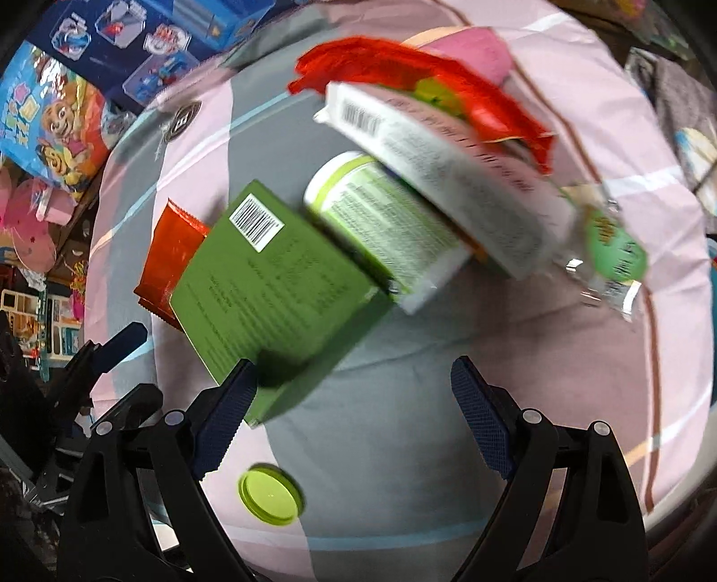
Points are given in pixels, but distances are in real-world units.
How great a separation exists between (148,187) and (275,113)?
0.754ft

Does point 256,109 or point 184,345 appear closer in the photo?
point 184,345

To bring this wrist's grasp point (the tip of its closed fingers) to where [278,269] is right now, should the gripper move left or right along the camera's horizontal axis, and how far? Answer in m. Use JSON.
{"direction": "left", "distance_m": 0.036}

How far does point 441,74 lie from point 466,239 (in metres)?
0.080

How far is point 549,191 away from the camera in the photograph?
108mm

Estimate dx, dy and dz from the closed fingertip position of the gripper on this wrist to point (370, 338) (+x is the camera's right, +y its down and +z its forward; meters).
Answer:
(0.009, -0.005, 0.043)

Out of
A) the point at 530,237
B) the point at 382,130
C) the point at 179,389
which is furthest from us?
the point at 179,389

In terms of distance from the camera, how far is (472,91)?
0.083 meters

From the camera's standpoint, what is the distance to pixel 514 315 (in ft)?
0.485

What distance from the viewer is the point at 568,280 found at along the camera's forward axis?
138 millimetres

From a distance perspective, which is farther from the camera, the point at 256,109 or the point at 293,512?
the point at 256,109

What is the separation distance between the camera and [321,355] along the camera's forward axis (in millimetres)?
118

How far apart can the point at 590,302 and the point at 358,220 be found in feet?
0.519

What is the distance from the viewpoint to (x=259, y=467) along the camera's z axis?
0.178m

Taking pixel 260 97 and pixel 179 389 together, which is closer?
pixel 179 389

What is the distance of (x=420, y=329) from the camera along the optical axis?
0.164m

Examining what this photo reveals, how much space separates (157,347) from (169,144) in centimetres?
29.3

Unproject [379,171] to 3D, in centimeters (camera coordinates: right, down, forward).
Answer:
(1.4, -6.3, 13.8)

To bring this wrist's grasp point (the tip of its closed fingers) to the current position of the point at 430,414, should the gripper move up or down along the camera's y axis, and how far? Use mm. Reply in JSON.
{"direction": "down", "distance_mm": 41}

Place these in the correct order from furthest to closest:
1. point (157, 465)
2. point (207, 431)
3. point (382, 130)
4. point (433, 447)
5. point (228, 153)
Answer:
point (228, 153)
point (433, 447)
point (382, 130)
point (207, 431)
point (157, 465)

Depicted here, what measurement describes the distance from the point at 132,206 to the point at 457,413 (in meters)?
0.478

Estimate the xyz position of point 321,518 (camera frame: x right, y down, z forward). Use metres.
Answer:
(-0.026, 0.179, 0.158)

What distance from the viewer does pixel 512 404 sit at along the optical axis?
7.5cm

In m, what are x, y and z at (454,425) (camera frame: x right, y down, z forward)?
(0.062, 0.085, 0.148)

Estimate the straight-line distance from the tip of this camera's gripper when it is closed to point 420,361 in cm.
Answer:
5.1

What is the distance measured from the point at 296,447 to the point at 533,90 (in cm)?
35.7

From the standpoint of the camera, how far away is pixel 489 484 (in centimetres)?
13.2
